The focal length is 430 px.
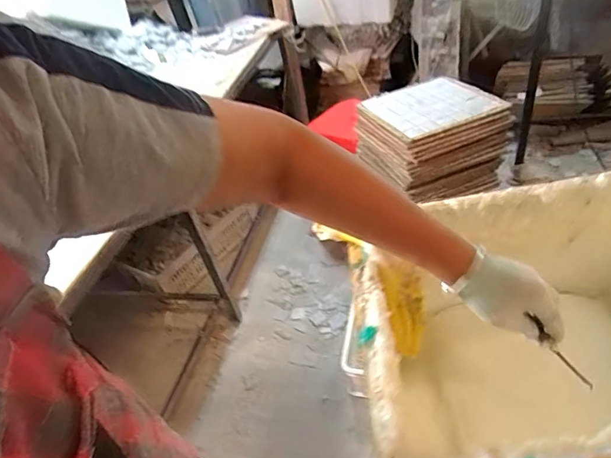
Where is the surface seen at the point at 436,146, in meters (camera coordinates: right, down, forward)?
(0.354, -0.216, 1.170)

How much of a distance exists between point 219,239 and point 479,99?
3.868 ft

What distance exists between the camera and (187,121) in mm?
295

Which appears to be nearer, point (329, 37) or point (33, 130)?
point (33, 130)

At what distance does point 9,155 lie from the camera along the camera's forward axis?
20.8 centimetres

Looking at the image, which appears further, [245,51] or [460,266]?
[245,51]

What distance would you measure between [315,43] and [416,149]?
129.2 centimetres

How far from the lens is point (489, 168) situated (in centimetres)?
127.1

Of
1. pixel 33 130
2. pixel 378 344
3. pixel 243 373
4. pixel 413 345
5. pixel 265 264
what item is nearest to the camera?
pixel 33 130

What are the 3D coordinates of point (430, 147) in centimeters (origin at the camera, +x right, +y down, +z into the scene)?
(33.9, -21.3, 117.3)

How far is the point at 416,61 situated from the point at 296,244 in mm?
1113

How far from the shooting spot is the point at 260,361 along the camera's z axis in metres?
1.438

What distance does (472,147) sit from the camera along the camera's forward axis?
1.235 metres

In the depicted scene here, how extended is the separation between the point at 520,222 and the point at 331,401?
0.875 metres

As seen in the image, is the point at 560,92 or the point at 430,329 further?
the point at 560,92

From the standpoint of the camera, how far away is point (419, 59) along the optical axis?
2.150m

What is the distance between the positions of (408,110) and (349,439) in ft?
3.197

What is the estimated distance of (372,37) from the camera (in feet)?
7.149

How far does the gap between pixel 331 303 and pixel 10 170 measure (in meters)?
1.421

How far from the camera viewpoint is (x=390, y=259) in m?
0.569

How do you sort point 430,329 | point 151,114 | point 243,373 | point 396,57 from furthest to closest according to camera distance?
point 396,57, point 243,373, point 430,329, point 151,114

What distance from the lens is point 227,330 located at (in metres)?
1.564

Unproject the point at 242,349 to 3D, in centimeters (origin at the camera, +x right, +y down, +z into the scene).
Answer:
(-21.6, 42.6, 150.6)
